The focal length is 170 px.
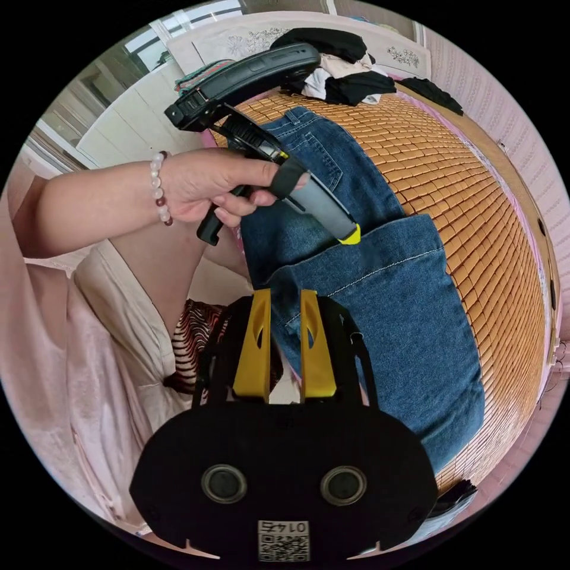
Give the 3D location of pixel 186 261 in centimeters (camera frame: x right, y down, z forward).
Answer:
(-17.1, -5.2, 25.5)

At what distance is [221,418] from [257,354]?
0.110ft

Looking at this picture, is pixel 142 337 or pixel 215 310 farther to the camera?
pixel 215 310

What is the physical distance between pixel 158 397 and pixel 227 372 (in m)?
0.217

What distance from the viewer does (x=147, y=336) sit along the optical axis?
18.9 centimetres

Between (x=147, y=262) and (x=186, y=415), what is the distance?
237mm

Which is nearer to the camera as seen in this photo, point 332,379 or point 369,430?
point 369,430

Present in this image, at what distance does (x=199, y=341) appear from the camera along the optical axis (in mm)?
306

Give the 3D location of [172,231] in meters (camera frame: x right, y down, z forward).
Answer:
(-0.179, -0.096, 0.219)

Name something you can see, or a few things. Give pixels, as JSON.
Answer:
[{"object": "jeans", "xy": [404, 320]}]

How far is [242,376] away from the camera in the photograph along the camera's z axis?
64 millimetres

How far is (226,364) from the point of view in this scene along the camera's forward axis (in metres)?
0.068

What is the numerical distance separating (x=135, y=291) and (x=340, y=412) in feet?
0.861

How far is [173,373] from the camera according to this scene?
23.6 centimetres

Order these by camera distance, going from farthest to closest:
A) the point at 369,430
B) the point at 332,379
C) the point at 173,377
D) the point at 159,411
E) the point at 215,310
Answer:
the point at 215,310 > the point at 173,377 > the point at 159,411 > the point at 332,379 > the point at 369,430

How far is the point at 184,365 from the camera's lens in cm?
24.8

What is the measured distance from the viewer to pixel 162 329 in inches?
8.52

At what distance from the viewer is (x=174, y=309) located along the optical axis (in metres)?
0.246
